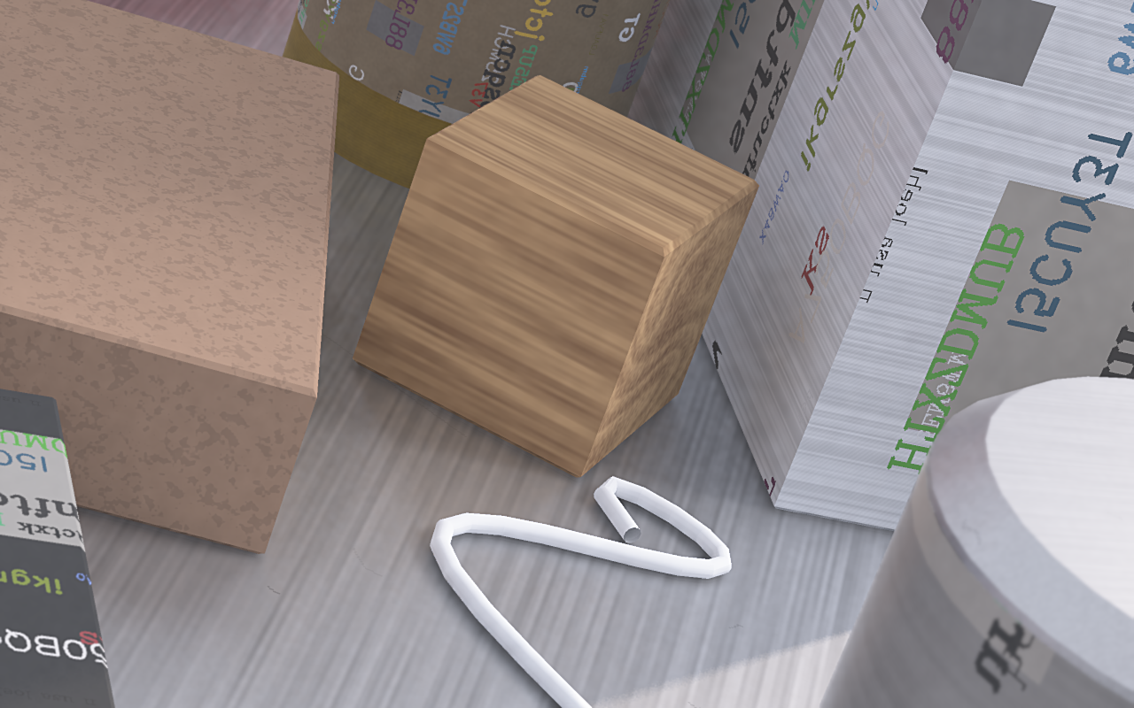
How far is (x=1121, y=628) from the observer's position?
0.978 ft

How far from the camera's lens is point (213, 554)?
0.496 metres

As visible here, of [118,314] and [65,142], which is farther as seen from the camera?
[65,142]

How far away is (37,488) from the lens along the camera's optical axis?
43.8cm

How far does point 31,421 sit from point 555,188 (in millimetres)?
117

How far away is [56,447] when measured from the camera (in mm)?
449

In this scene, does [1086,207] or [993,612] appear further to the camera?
[1086,207]

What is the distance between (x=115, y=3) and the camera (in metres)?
0.659

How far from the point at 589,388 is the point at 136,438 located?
0.281ft

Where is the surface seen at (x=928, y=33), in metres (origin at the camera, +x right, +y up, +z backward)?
(0.057, 0.051, -0.541)

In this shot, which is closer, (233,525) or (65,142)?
(233,525)

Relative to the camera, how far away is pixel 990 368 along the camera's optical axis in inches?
21.94

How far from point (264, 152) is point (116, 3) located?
4.69 inches

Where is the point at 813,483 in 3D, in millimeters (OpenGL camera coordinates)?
(40, -21, -563)

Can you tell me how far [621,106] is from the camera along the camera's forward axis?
0.640 metres

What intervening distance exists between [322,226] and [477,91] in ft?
0.298

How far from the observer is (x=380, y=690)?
47.9 centimetres

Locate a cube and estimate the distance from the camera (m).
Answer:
(553, 272), 0.541 m
